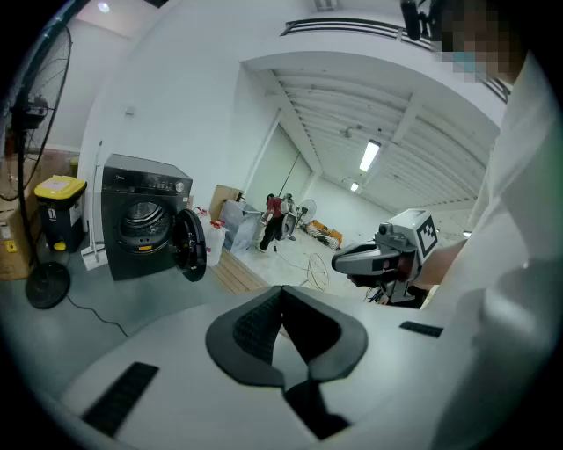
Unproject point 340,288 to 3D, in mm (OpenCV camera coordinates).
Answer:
(1334, 1461, 2644)

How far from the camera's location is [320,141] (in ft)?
9.943

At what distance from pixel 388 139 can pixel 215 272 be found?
3143 mm

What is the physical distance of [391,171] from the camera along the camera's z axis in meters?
2.381

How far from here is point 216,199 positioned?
1.970 metres

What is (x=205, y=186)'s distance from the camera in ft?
5.595

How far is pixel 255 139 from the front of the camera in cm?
200.5

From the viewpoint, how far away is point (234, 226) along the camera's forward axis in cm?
200.2

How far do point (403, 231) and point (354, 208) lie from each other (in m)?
5.873

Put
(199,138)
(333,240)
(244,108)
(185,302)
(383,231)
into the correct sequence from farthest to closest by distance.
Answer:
(333,240) > (244,108) > (199,138) > (185,302) > (383,231)

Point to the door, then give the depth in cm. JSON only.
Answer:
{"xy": [191, 247], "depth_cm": 64.2}

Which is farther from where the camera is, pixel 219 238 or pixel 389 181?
pixel 389 181

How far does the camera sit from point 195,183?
1.546 meters

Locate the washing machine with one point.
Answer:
(142,221)

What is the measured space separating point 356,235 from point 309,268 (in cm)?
353.1

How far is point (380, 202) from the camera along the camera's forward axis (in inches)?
182.07

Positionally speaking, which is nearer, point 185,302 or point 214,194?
point 185,302

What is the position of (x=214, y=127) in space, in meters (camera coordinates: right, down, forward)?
(-0.834, -1.209, 1.342)

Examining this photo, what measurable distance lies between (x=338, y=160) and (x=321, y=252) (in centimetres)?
294.1
